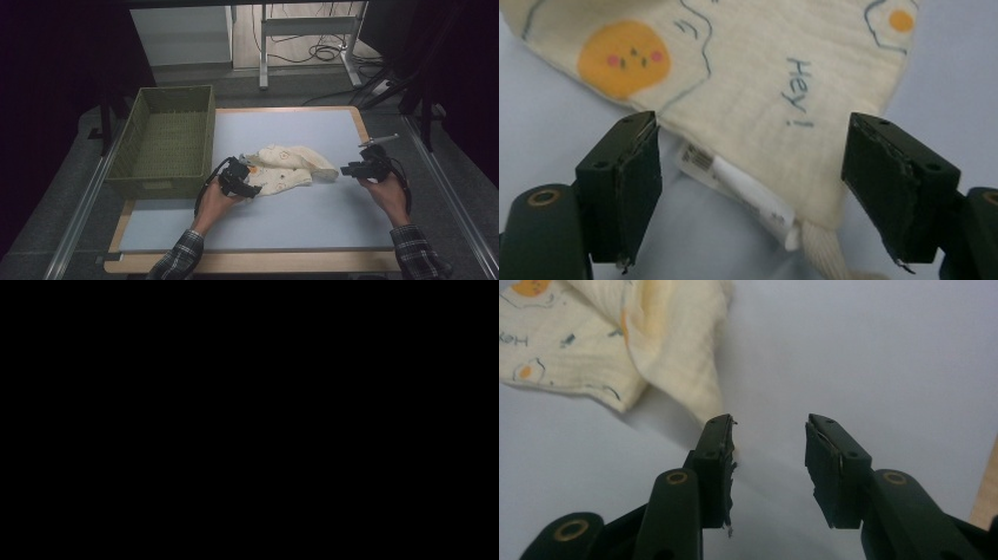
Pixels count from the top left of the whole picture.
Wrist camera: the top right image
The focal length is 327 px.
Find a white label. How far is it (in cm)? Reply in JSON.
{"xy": [744, 189], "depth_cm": 9.9}
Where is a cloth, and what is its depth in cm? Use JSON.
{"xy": [758, 60], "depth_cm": 12.4}
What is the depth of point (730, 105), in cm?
11.4
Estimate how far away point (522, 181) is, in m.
0.12
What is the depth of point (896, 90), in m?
0.14
